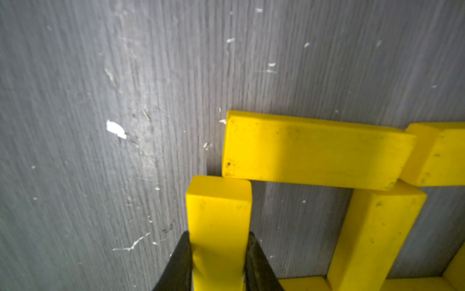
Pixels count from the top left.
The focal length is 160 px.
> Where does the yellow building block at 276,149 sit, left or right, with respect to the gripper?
Right.
